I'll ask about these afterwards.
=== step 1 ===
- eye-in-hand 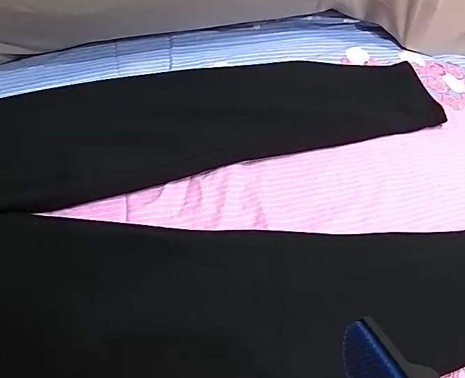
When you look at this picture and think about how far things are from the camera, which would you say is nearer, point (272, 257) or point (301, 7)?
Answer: Point (272, 257).
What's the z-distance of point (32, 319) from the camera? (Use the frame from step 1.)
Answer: 28.2 centimeters.
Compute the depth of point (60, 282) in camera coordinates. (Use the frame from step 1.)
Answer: 30.5 centimeters.
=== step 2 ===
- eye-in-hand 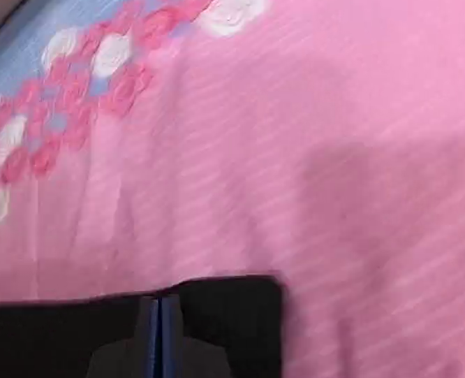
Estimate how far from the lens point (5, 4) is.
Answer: 30.1 centimeters.
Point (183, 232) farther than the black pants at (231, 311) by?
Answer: 3.1 centimeters.
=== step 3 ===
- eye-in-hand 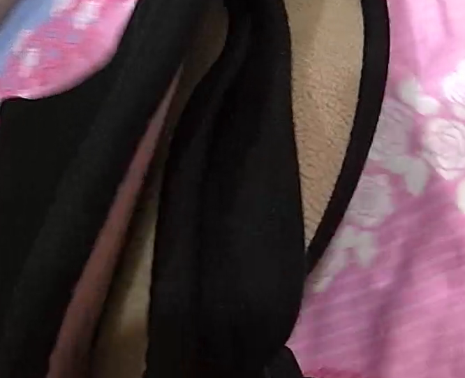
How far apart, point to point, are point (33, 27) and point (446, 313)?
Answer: 50.5 centimeters.
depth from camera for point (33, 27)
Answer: 45.1 centimeters.
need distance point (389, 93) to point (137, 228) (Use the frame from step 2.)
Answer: 11.6 centimeters.
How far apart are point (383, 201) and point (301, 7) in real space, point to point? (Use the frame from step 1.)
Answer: 28.3 centimeters.
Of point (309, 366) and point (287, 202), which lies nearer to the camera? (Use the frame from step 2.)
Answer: Point (309, 366).
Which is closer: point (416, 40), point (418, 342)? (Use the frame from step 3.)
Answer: Point (418, 342).
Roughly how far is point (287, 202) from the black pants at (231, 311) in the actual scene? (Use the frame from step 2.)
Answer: 4.2 centimeters.
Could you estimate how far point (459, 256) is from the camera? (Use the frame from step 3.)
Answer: 14.3 centimeters.
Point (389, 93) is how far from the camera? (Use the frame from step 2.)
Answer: 14.3 centimeters.
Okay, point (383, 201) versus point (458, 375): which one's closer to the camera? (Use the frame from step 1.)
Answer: Point (458, 375).
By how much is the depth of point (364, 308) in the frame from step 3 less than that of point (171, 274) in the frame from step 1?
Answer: 16.0 centimeters.
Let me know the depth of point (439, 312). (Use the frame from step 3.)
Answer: 14.2 centimeters.
